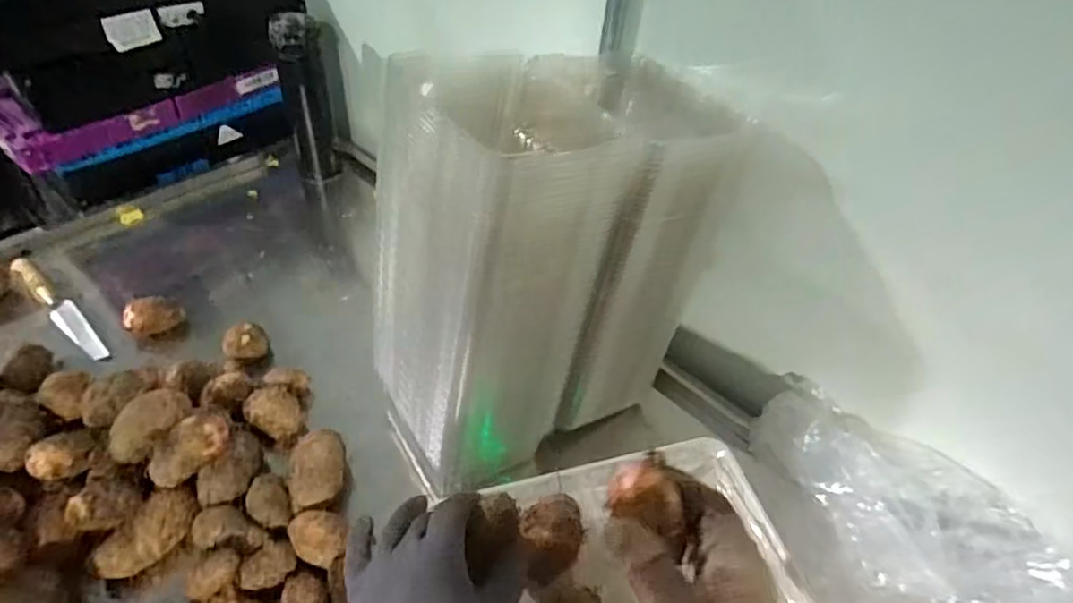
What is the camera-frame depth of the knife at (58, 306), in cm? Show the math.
Edge pixels: (16, 258), (104, 360)
Physical size parallel to the image plane ≈ 16.1 cm
Apparent size = √((104 − 16)² + (360 − 258)²) = 135 px
Focal length ≈ 630 px
Distance = focal length × physical size ÷ apparent size = 630 × 16.1 ÷ 135 = 75.1 cm
